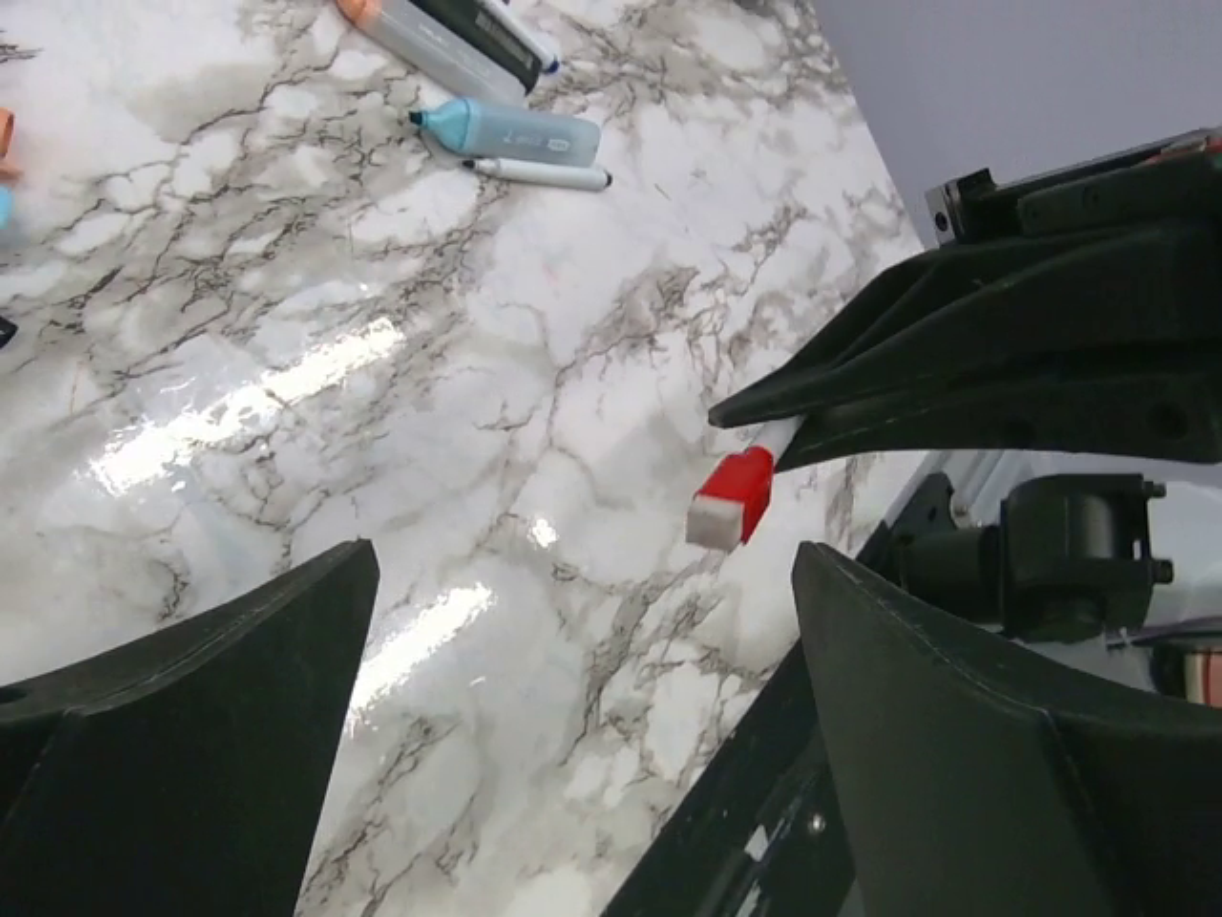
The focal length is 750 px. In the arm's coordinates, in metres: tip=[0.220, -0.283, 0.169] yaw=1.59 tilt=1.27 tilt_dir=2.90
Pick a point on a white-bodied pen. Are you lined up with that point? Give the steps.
White-bodied pen: pixel (562, 176)
Where the gripper would land, going straight down: (324, 624)
Error right in the picture ≈ 0.086 m
Error up in the picture ≈ 0.222 m
Picture right, in the arm's axes = (cos(yaw), sin(yaw)) = (cos(1.59), sin(1.59)) = (-0.019, 1.000)
Picture up, in the arm's axes = (-sin(yaw), cos(yaw)) = (-1.000, -0.019)
Move = error right × picture right + error up × picture up = 0.086 × (-0.019, 1.000) + 0.222 × (-1.000, -0.019) = (-0.224, 0.082) m
New position = tip + move = (0.220, -0.283) + (-0.224, 0.082) = (-0.004, -0.201) m
Distance to move = √((-0.224)² + 0.082²) = 0.239 m
Lined up (within 0.02 m)? 0.239 ≥ 0.02, so no
